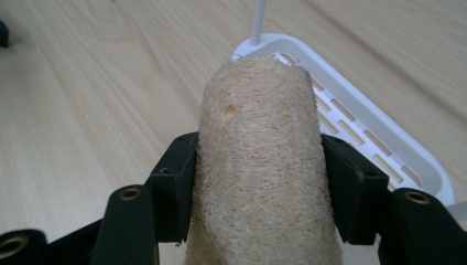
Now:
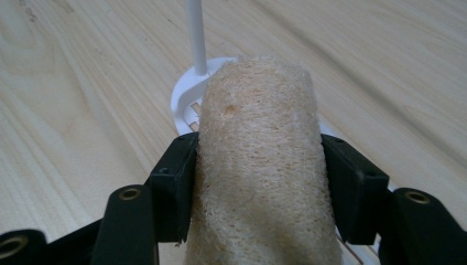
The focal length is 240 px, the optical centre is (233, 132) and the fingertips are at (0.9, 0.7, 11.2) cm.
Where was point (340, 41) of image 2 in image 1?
[370, 28]
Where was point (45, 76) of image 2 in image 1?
[125, 43]
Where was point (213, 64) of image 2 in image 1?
[264, 38]
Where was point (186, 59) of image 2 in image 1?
[238, 36]
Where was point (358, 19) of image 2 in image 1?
[386, 11]
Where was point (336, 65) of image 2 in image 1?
[366, 47]
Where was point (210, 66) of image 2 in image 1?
[263, 40]
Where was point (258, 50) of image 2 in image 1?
[298, 32]
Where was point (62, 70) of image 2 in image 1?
[138, 39]
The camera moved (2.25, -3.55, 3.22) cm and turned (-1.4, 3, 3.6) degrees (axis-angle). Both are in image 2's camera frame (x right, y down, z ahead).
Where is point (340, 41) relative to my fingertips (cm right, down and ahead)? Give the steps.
Same point in image 1: (370, 28)
Lens distortion: small
Corrected for the turn = (370, 28) rotated by (1.4, -3, -3.6) degrees = (348, 16)
Disparity in y = 16 − 41 = -25 px
Pixels from centre = 16 − 132 = -116 px
Depth = (focal length × move down − pixels from centre × move ahead) ÷ disparity = (240 × (-3.55) − (-116) × 3.22) ÷ (-25) = (-852 − (-373.52)) ÷ (-25) = -478.48 ÷ (-25) = 19.1 cm
Right of the camera = (x − centre x) × depth ÷ focal length = (340 − 233) × 19.1 ÷ 240 = 8.5 cm
Down from the camera = (y − centre y) × depth ÷ focal length = (41 − 132) × 19.1 ÷ 240 = -7.2 cm
From the fingertips = (right, down, depth) − fingertips = (8.5, -7.2, 19.1) − (0.9, 0.7, 11.2) = (7.6, -7.9, 7.9) cm
Between the fingers? no
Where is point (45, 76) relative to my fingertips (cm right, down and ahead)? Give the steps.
Same point in image 1: (125, 43)
Lens distortion: small
Corrected for the turn = (125, 43) rotated by (1.4, -3, -3.6) degrees = (103, 41)
Disparity in x = 103 − 45 = 58 px
Pixels from centre = 103 − 233 = -130 px
Depth = (focal length × move right − pixels from centre × move ahead) ÷ disparity = (240 × 2.25 − (-130) × 3.22) ÷ 58 = (540 − (-418.6)) ÷ 58 = 958.6 ÷ 58 = 16.5 cm
Right of the camera = (x − centre x) × depth ÷ focal length = (45 − 233) × 16.5 ÷ 240 = -12.9 cm
Down from the camera = (y − centre y) × depth ÷ focal length = (76 − 132) × 16.5 ÷ 240 = -3.9 cm
From the fingertips = (right, down, depth) − fingertips = (-12.9, -3.9, 16.5) − (0.9, 0.7, 11.2) = (-13.8, -4.6, 5.3) cm
Between the fingers? no
